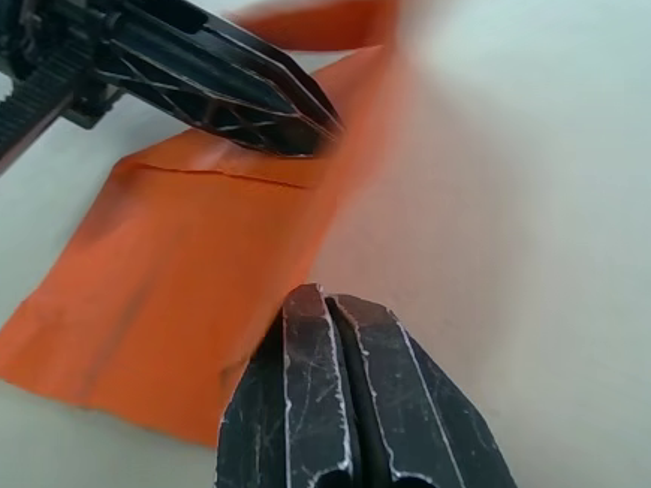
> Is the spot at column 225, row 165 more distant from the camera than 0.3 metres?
No.
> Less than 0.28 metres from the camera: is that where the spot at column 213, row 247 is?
Yes.
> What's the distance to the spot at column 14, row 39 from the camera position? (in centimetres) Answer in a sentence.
Seen from the camera, the spot at column 14, row 39 lies at a depth of 14 centimetres.
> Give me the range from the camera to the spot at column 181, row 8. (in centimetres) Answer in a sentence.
The spot at column 181, row 8 appears at a camera distance of 15 centimetres.
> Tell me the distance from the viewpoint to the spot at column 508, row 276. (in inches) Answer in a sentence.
Measured from the camera, the spot at column 508, row 276 is 6 inches away.
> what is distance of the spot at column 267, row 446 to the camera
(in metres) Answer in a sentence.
The spot at column 267, row 446 lies at roughly 0.06 metres from the camera.
